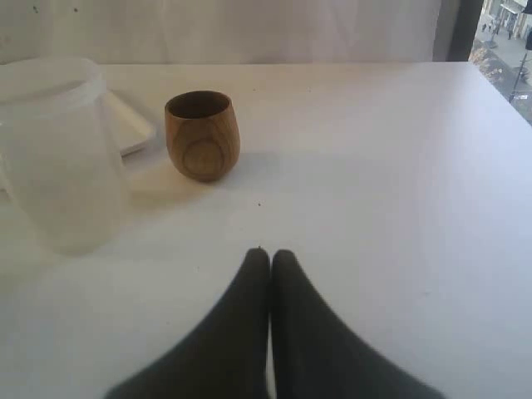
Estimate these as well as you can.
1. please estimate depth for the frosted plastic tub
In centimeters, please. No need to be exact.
The camera is 31 centimetres from the frosted plastic tub.
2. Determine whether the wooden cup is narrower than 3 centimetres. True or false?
false
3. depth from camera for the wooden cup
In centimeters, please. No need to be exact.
It's roughly 42 centimetres from the lens.
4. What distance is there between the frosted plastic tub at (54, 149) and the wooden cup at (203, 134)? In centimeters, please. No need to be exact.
About 15 centimetres.
